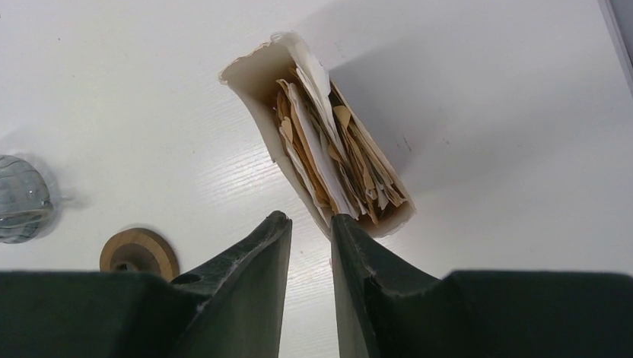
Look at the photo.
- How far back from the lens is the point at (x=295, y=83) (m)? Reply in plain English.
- The distance between the lens and the point at (x=295, y=83) is 0.216 metres.
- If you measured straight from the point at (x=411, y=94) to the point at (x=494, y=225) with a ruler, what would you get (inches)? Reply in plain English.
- The estimated distance from the point at (x=494, y=225) to the point at (x=411, y=94) is 5.7 inches.
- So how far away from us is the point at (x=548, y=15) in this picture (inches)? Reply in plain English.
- The depth of the point at (x=548, y=15) is 11.0 inches.
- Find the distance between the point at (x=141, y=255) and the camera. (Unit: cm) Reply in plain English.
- The z-distance from the camera to the point at (x=141, y=255) is 37.4 centimetres.
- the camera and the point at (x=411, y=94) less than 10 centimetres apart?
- No.
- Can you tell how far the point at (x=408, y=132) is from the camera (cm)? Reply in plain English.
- The point at (x=408, y=132) is at a depth of 31.3 centimetres.
